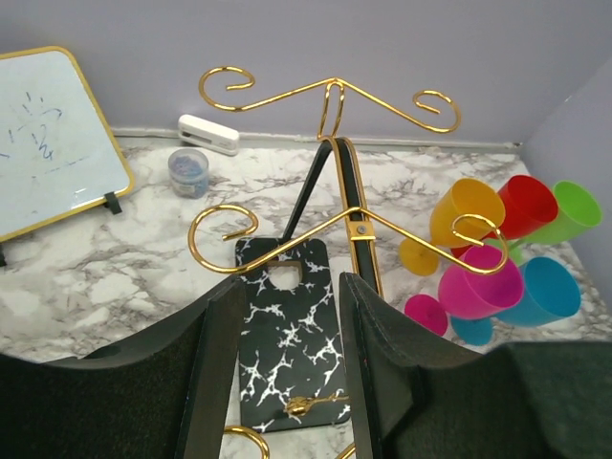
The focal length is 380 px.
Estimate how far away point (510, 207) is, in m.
0.533
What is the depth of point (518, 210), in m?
0.522
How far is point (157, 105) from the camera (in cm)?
60.9
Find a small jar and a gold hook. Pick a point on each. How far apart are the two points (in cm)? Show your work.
Small jar: pixel (187, 163), depth ≈ 56.9 cm
Gold hook: pixel (330, 81), depth ≈ 35.7 cm
Difference across the image ≈ 20.8 cm
Depth difference = 56.9 − 35.7 = 21.2 cm
Straight-line distance = √(difference across the image² + depth difference²) = √(20.8² + 21.2²) = 29.7 cm
